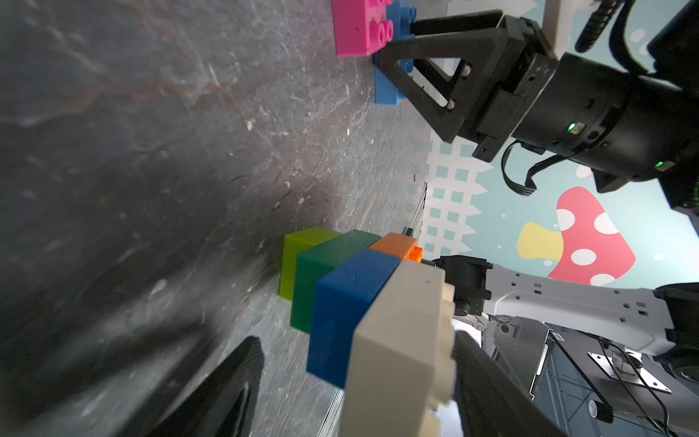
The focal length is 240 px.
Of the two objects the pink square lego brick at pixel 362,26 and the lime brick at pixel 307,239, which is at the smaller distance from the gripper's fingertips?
the lime brick
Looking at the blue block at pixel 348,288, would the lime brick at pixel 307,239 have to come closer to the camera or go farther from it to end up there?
closer
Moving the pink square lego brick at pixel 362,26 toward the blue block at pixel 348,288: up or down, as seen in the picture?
down
